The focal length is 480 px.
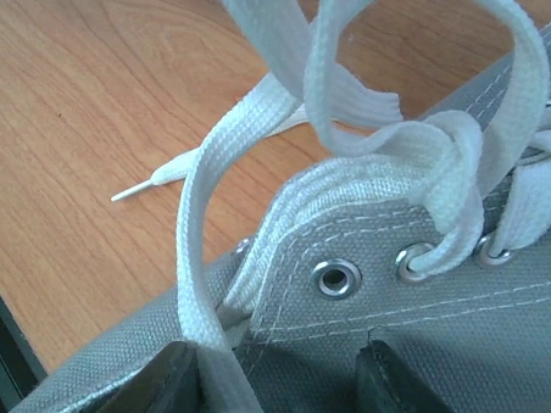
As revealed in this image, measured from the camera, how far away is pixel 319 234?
88 millimetres

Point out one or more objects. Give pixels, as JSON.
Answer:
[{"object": "lace", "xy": [195, 261]}]

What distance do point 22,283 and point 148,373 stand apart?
142 millimetres

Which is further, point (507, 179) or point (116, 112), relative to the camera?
point (116, 112)

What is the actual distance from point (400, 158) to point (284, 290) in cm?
3.2

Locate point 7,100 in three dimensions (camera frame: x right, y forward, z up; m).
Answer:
(-0.134, 0.235, 0.053)

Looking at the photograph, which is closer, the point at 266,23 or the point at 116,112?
the point at 266,23

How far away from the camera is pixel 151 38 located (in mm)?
219

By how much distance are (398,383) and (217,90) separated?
150 mm

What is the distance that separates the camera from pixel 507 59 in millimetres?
119

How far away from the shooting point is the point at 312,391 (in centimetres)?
9.5

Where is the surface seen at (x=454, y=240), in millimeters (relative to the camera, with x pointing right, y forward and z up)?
(31, 83, -6)

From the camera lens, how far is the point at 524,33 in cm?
7.6

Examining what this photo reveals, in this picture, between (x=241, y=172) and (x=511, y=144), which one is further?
(x=241, y=172)

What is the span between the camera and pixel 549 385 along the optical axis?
9.4 centimetres

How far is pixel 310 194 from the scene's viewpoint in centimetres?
8.8

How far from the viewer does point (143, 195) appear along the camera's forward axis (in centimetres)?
18.8

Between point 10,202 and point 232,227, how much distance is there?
0.109 meters
